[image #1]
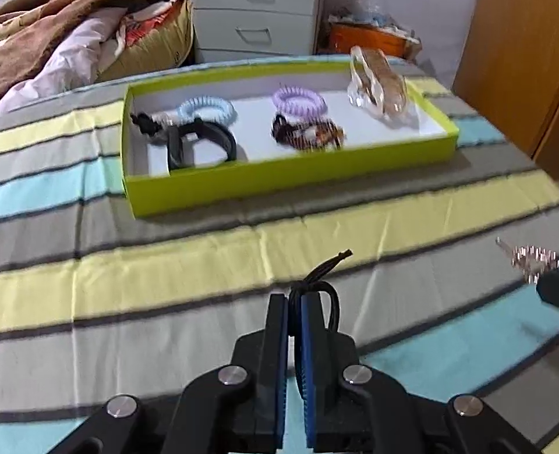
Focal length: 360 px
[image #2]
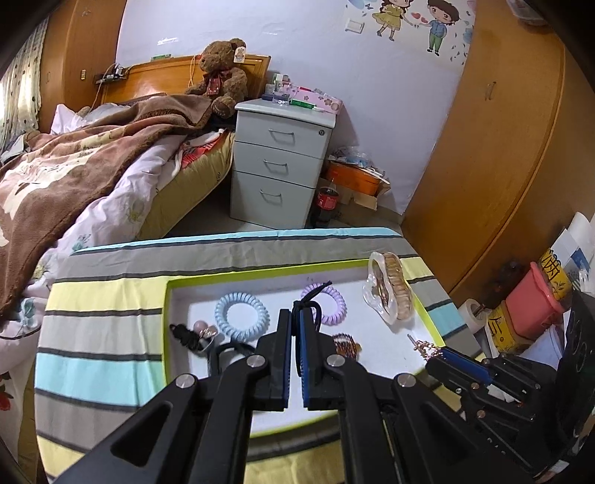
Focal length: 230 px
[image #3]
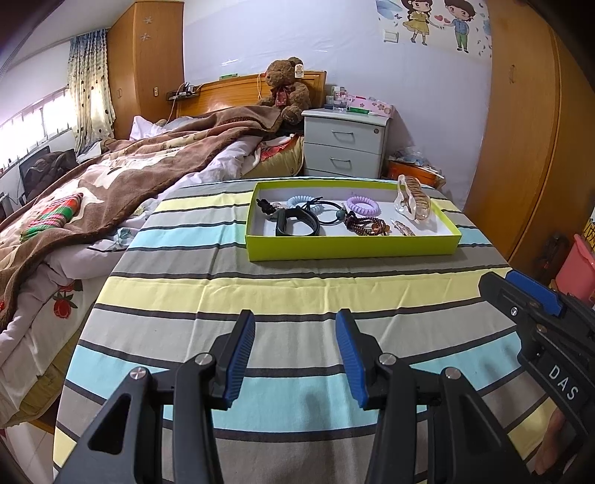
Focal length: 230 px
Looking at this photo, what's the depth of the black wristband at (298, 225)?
304 millimeters
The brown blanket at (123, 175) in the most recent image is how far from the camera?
613 millimeters
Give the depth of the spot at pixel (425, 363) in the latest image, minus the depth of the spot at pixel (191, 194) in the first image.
-78 millimeters
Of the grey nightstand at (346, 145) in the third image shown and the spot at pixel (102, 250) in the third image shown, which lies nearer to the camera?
the spot at pixel (102, 250) in the third image shown
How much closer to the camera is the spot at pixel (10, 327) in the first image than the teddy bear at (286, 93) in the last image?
862 millimeters
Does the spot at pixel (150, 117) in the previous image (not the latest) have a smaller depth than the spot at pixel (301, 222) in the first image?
no
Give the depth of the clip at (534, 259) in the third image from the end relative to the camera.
143 millimeters
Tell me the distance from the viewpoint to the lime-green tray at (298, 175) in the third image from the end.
254 millimeters
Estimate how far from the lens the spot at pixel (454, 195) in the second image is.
809 millimeters
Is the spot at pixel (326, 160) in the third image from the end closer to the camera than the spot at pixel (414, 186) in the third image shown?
yes
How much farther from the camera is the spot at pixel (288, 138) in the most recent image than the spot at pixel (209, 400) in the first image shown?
993 millimeters
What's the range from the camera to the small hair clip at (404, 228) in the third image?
296 millimeters
